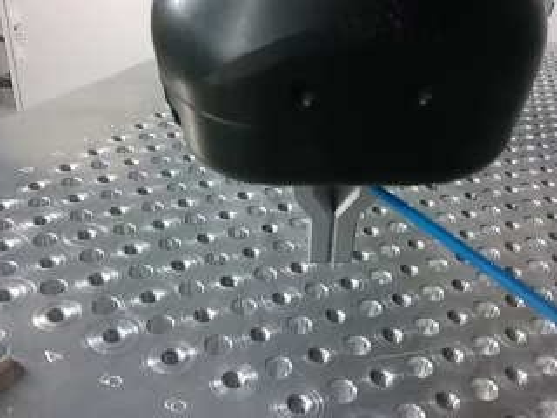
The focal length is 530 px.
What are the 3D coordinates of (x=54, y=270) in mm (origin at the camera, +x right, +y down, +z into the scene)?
(-77, 21, 185)

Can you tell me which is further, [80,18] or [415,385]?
[80,18]

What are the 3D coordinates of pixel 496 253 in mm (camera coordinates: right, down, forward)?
(95, 19, 228)

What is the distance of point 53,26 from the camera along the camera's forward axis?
4.828 ft

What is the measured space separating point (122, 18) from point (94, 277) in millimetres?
1332

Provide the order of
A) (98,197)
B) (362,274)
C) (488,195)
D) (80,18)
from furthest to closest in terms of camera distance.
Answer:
(80,18) > (488,195) > (98,197) > (362,274)

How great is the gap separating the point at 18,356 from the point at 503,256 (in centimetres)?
18.6

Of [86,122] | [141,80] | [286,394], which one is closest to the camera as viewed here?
[286,394]

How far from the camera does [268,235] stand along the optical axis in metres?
0.22

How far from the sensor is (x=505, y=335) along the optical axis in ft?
0.60

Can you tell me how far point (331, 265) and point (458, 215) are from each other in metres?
0.08

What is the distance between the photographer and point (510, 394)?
15.9 centimetres

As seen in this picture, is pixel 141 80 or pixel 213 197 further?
pixel 141 80

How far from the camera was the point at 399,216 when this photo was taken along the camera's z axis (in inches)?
9.61

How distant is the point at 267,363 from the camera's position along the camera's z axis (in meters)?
0.16

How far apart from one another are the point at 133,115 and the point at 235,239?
0.436 feet

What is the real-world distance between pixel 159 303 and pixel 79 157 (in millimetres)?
113

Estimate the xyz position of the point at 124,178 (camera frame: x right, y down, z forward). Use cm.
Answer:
(-7.1, -1.4, 24.6)

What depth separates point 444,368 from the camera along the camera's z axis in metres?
0.17

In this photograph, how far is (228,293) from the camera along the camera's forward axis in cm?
18.5

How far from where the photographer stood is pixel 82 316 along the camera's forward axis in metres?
0.17

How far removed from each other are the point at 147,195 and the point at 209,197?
0.090ft

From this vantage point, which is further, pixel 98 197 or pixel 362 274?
pixel 98 197
